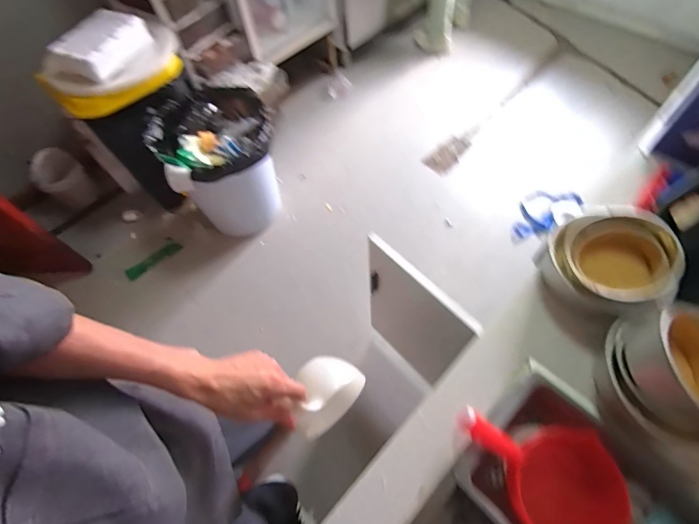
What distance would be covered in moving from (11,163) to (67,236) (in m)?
0.43

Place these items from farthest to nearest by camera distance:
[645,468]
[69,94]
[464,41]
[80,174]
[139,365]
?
[464,41] → [80,174] → [69,94] → [645,468] → [139,365]

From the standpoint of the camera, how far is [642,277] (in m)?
0.65

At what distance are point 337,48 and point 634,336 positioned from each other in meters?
2.30

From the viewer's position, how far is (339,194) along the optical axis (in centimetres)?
195.8

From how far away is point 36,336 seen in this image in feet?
0.93

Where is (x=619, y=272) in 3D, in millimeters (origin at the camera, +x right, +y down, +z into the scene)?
(495, 20, 677)

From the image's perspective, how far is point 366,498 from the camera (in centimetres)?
59.4

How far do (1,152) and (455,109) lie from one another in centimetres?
233.0

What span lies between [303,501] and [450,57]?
100.15 inches

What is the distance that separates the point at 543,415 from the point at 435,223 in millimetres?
1282

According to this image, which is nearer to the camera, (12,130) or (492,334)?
(492,334)

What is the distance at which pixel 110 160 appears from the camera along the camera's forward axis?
6.930 ft

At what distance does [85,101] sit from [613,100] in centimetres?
252.7

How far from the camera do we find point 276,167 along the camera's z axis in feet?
6.43

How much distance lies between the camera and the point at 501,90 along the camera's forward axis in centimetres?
222.0

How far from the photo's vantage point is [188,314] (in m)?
1.73

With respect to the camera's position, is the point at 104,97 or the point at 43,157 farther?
the point at 43,157

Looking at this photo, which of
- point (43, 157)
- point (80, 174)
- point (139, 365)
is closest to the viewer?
point (139, 365)

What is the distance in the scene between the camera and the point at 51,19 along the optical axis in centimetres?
156.5

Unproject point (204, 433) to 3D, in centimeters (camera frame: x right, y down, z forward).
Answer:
(-19.0, 22.4, 47.9)

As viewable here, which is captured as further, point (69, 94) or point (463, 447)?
point (69, 94)

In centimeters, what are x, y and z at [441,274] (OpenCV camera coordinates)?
(42.6, 6.0, 170.8)
